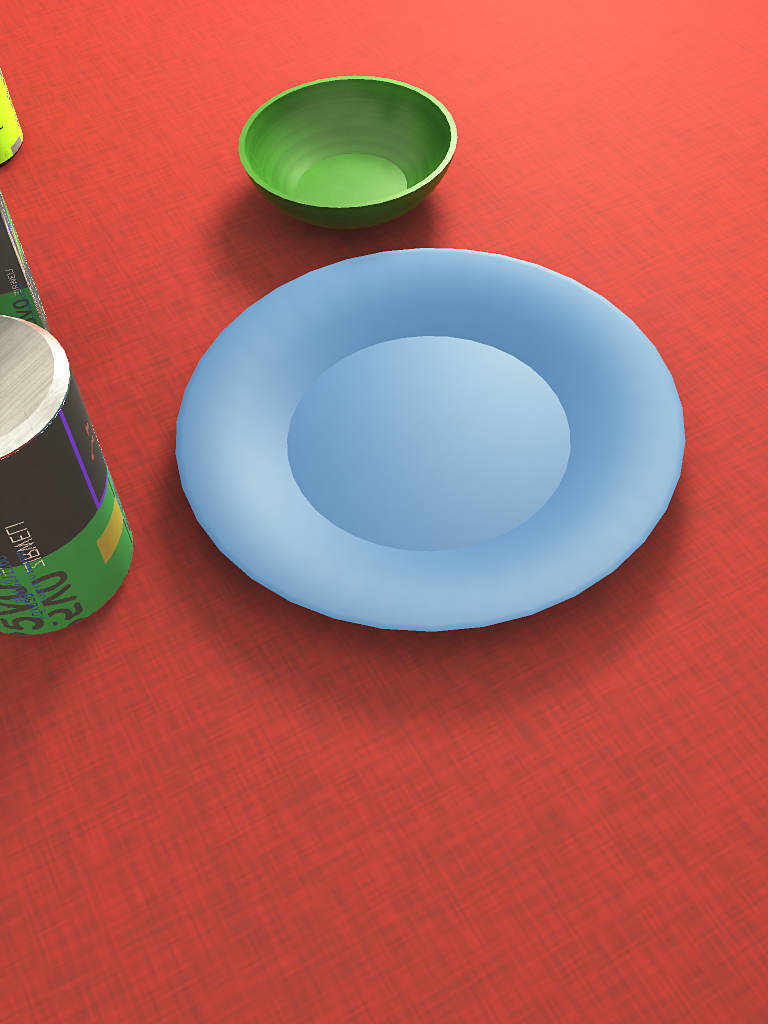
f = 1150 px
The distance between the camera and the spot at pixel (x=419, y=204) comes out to 610 mm.
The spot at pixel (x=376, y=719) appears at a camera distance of 428 mm.
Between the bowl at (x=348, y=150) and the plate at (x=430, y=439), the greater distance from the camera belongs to the bowl.
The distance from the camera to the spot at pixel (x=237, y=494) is 480 mm.
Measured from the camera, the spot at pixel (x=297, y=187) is 617 mm away.
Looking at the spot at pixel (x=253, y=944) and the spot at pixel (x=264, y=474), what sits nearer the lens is the spot at pixel (x=253, y=944).
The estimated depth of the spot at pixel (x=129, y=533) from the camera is 471 mm.
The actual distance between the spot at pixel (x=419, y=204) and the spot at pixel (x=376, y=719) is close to 303 mm.
